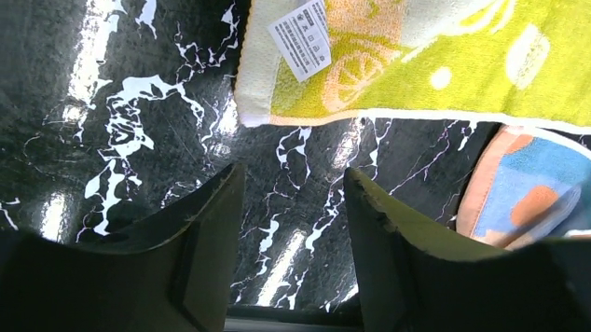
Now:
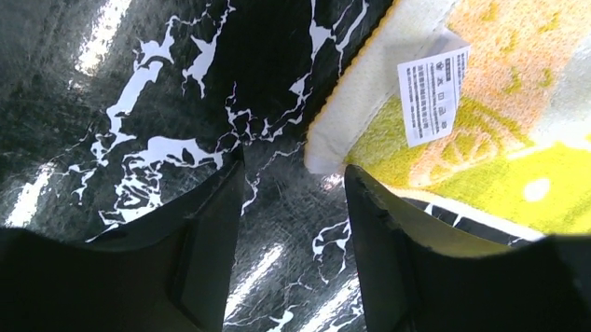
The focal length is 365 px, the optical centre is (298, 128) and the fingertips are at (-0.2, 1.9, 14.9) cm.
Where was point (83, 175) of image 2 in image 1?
[79, 120]
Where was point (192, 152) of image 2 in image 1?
[159, 86]
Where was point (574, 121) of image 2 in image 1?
[430, 19]
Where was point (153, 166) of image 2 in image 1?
[131, 103]
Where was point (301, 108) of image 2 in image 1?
[235, 35]
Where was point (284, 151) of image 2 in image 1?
[231, 73]
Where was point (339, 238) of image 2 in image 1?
[297, 145]
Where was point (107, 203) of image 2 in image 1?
[103, 142]
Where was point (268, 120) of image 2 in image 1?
[211, 49]
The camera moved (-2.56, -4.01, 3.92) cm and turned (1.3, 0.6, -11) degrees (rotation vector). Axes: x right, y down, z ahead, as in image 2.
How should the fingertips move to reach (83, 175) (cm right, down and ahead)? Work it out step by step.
Match in image 1: (79, 120)
Lens distortion: small
With the camera's turn undone = (79, 120) rotated by (-1.3, -0.6, 11) degrees = (79, 86)
Disparity in y = 86 − 175 = -89 px
Pixels from centre = 86 − 128 = -42 px
Depth = (focal length × move down − pixels from centre × move ahead) ÷ disparity = (365 × (-4.01) − (-42) × 3.92) ÷ (-89) = (-1463.65 − (-164.64)) ÷ (-89) = -1299.01 ÷ (-89) = 14.6 cm
Right of the camera = (x − centre x) × depth ÷ focal length = (83 − 298) × 14.6 ÷ 365 = -8.6 cm
Down from the camera = (y − centre y) × depth ÷ focal length = (175 − 128) × 14.6 ÷ 365 = 1.9 cm
Offset = (right, down, depth) − fingertips = (-8.6, 1.9, 14.6) − (-0.2, 1.9, 14.9) = (-8.4, 0.0, -0.3) cm
Would closing now pinch that exact spot? no
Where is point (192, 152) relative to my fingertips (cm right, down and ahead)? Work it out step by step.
Match in image 1: (159, 86)
Lens distortion: small
With the camera's turn undone = (159, 86) rotated by (-1.3, -0.6, 11) degrees = (165, 68)
Disparity in y = 68 − 152 = -84 px
Pixels from centre = 68 − 128 = -60 px
Depth = (focal length × move down − pixels from centre × move ahead) ÷ disparity = (365 × (-4.01) − (-60) × 3.92) ÷ (-84) = (-1463.65 − (-235.2)) ÷ (-84) = -1228.45 ÷ (-84) = 14.6 cm
Right of the camera = (x − centre x) × depth ÷ focal length = (192 − 298) × 14.6 ÷ 365 = -4.2 cm
Down from the camera = (y − centre y) × depth ÷ focal length = (152 − 128) × 14.6 ÷ 365 = 1.0 cm
Offset = (right, down, depth) − fingertips = (-4.2, 1.0, 14.6) − (-0.2, 1.9, 14.9) = (-4.0, -0.9, -0.3) cm
Would closing now pinch that exact spot? maybe
